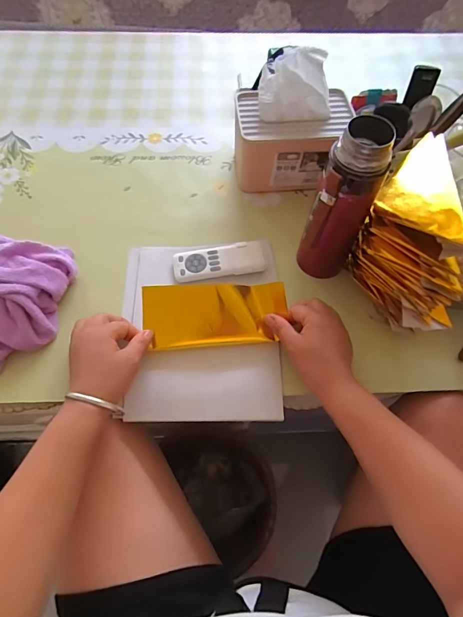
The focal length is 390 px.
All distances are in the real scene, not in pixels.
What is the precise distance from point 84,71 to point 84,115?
119 mm

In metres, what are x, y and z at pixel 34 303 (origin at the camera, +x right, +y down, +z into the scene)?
(-0.242, -0.006, 0.473)

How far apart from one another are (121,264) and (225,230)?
0.16m

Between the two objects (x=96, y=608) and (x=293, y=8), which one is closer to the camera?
(x=96, y=608)

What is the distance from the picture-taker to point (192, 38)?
81.6 centimetres

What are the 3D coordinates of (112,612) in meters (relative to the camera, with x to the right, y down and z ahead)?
(-0.128, 0.326, 0.413)

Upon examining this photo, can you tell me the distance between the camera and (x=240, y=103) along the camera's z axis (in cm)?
56.2

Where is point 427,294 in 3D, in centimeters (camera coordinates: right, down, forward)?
(22.1, -1.6, 43.4)

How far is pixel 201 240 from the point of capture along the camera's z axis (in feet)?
1.93

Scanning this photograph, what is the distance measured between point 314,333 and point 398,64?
0.67 meters

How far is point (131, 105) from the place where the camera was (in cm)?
70.1

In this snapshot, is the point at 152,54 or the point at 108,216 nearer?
the point at 108,216

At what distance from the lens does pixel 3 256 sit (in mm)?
484

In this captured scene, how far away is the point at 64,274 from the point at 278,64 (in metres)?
0.40

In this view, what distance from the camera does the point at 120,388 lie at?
40.7 cm

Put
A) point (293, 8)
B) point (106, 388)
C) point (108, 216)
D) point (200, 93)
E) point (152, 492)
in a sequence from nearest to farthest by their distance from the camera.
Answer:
point (106, 388) < point (152, 492) < point (108, 216) < point (200, 93) < point (293, 8)

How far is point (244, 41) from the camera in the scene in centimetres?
81.5

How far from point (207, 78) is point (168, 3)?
22.50 inches

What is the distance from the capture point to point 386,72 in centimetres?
77.3

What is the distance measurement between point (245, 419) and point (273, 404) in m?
0.04

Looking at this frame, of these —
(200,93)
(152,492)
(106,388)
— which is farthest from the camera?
(200,93)

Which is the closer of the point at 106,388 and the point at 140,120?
the point at 106,388

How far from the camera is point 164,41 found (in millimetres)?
794
